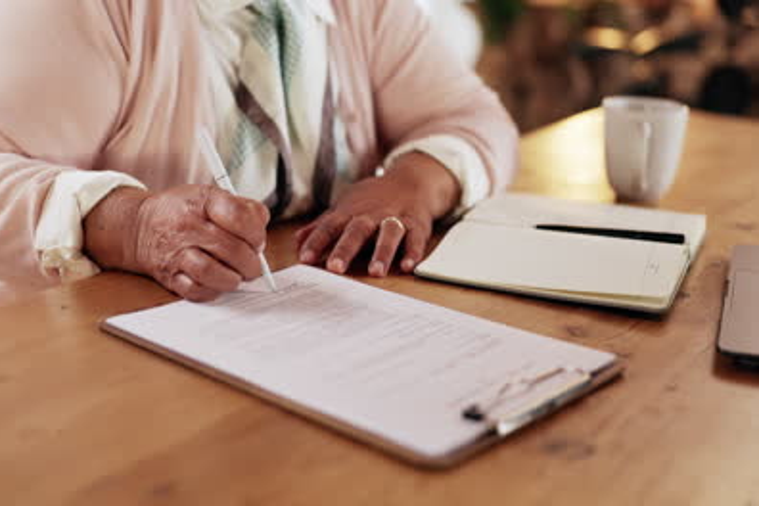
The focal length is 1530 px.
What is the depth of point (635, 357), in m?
1.135
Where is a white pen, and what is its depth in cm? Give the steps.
Location: (229, 188)
Edge pixels: (200, 129), (276, 290)
Size in pixels = √((276 - 200)² + (290 - 129)²) = 178 px
Physical size ≈ 14.9 cm
Distance from the camera = focal length · physical size / size in pixels = 1530 · 14.9 / 178 = 128.1 cm
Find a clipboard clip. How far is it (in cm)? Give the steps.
Location: (531, 405)
Edge pixels: (470, 420), (591, 376)
Size in pixels = √((591 - 470)² + (420 - 376)²) = 129 px
Physical size ≈ 8.5 cm
Distance from the camera = focal length · physical size / size in pixels = 1530 · 8.5 / 129 = 100.8 cm
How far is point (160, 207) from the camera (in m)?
1.265
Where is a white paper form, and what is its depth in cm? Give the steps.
Location: (359, 355)
Edge pixels: (110, 321), (608, 363)
Size in pixels = √((608 - 110)² + (363 - 321)²) = 500 px
Physical size ≈ 36.1 cm
Distance from the camera = focal length · physical size / size in pixels = 1530 · 36.1 / 500 = 110.5 cm
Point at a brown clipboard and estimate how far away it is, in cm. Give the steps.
Location: (378, 439)
Edge pixels: (102, 328), (620, 374)
Size in pixels = √((620 - 102)² + (374 - 328)²) = 520 px
Physical size ≈ 34.7 cm
Distance from the camera = focal length · physical size / size in pixels = 1530 · 34.7 / 520 = 102.1 cm
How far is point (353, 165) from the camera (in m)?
1.629
